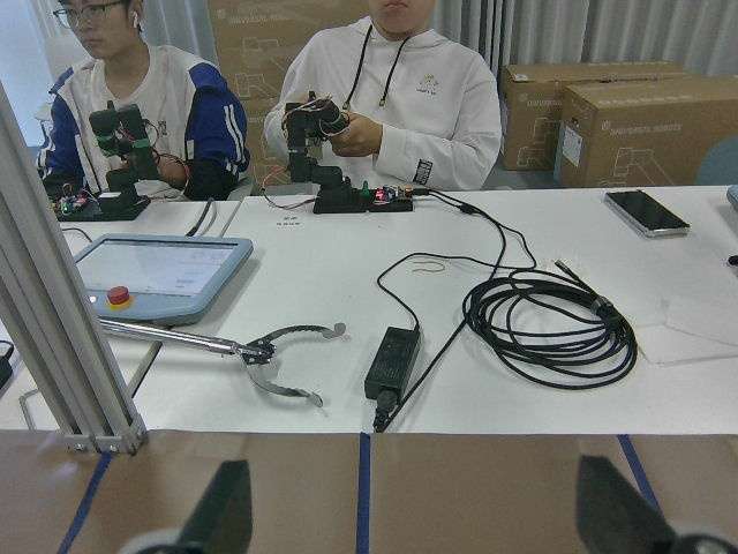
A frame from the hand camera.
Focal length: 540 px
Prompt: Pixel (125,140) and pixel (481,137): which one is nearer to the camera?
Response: pixel (125,140)

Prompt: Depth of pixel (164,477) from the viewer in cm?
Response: 48 cm

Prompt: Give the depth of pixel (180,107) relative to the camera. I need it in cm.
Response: 135 cm

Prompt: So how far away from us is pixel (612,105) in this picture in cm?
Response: 232 cm

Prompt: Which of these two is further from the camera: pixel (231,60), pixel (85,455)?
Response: pixel (231,60)

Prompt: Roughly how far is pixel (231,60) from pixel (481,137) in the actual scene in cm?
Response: 180 cm

